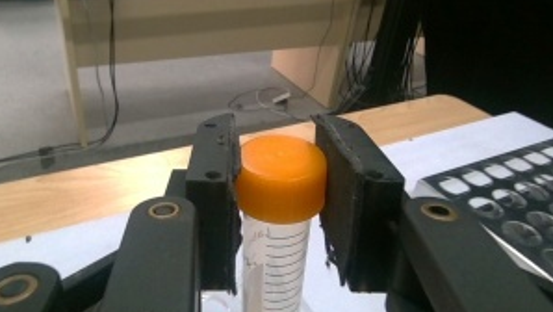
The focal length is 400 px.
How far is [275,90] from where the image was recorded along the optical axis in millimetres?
2169

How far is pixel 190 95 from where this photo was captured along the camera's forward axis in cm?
199.8

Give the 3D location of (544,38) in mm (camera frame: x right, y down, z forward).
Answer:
(676, -301, 1086)

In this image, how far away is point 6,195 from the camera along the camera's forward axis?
0.34 meters

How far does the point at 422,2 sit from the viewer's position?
1.38 metres

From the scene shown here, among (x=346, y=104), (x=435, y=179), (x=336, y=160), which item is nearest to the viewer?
(x=336, y=160)

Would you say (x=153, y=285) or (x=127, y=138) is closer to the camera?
(x=153, y=285)

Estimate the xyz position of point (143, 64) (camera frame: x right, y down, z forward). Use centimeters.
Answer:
(-77.2, -53.3, 225.7)

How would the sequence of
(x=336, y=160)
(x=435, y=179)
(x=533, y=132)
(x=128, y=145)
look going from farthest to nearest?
(x=128, y=145) > (x=533, y=132) > (x=435, y=179) > (x=336, y=160)

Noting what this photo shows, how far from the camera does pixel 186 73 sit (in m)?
2.23

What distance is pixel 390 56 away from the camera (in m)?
1.46

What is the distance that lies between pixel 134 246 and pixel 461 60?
1.44 m

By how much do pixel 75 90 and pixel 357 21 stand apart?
118.9cm

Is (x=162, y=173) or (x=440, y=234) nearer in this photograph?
(x=440, y=234)

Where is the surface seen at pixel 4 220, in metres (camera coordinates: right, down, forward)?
(-0.231, 0.055, 0.320)

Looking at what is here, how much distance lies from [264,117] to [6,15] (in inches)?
89.54

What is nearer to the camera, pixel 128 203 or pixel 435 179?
pixel 435 179

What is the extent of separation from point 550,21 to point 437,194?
3.407 ft

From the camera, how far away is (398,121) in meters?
0.56

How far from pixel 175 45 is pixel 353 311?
134.9cm

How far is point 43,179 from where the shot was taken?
0.37m

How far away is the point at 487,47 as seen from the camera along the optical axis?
48.57 inches

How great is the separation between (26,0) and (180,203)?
389.1cm
